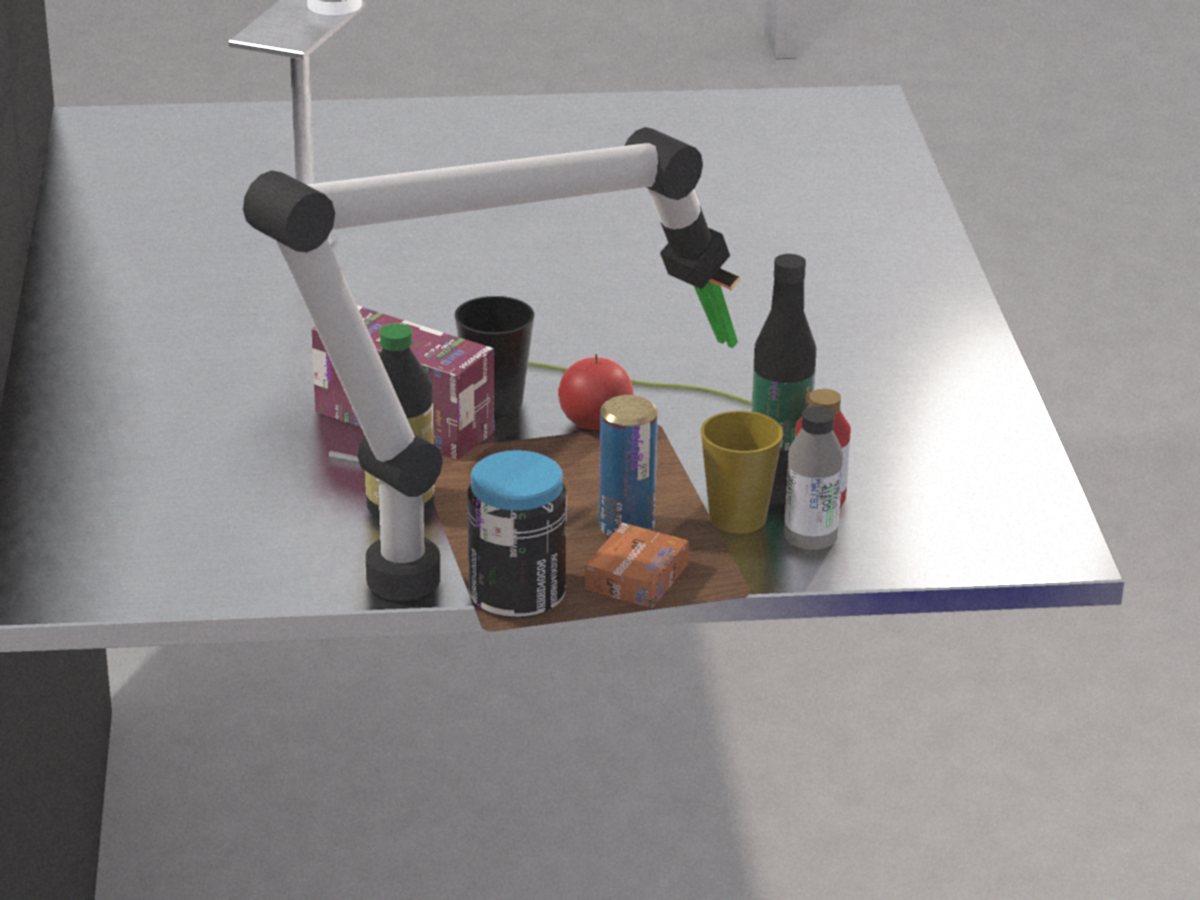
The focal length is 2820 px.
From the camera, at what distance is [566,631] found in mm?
4173

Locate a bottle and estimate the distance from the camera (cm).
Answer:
(785, 357), 268.2 cm

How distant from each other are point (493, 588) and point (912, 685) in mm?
1642

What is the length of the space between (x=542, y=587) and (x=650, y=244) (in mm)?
756

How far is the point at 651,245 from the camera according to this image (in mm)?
3192

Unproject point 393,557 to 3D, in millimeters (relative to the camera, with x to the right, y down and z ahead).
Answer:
(-188, 98, 2563)

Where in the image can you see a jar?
(517, 534)

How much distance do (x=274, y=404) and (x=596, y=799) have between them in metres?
1.138

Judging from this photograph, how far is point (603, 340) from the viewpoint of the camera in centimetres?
300.0

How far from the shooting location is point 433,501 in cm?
270.7

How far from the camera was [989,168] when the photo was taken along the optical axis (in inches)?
218.77

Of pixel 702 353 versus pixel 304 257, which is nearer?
pixel 304 257

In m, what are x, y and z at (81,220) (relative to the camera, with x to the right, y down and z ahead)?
(-0.594, -0.263, 3.227)

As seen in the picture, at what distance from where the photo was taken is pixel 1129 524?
4.445 meters

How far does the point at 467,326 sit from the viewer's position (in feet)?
9.394

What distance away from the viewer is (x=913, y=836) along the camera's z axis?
3.773 m

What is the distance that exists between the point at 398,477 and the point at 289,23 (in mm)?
751

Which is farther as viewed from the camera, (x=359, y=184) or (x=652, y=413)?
(x=652, y=413)

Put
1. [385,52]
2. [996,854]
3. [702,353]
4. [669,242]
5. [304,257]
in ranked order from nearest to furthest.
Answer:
1. [304,257]
2. [669,242]
3. [702,353]
4. [996,854]
5. [385,52]
